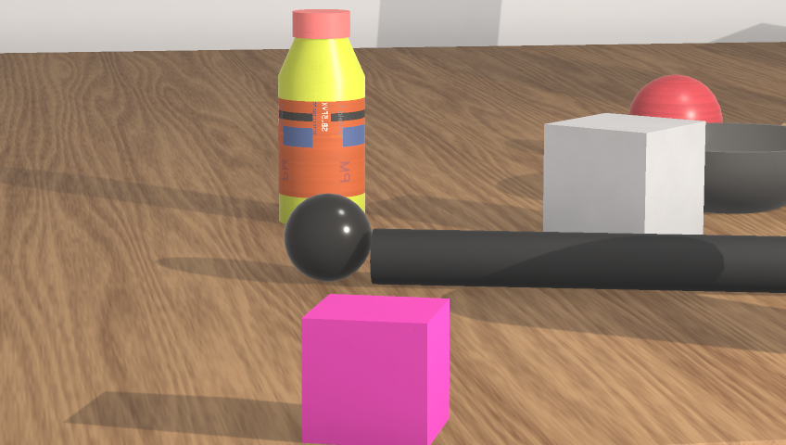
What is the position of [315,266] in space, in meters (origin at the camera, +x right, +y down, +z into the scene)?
(-0.035, 0.020, 1.047)

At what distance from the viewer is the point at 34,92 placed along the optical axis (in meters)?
1.83

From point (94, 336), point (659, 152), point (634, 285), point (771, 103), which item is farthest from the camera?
point (771, 103)

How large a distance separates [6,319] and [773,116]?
2.729 ft

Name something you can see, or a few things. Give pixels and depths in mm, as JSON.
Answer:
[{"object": "block", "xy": [624, 175], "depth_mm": 1138}]

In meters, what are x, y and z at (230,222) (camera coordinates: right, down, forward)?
(-0.085, 0.000, 1.225)

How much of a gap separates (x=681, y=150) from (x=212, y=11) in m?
1.08

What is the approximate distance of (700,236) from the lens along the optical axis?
103.2 centimetres

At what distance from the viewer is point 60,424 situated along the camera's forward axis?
808mm

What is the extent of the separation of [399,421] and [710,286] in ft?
0.95

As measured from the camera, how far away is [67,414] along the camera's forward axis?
82.0cm

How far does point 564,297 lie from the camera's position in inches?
40.48

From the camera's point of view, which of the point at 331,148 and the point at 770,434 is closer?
the point at 770,434

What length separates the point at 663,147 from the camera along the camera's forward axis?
1.14m

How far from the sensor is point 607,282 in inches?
40.67

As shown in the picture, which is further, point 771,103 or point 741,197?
point 771,103

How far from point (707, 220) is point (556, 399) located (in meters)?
0.41

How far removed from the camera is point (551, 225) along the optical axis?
1167mm
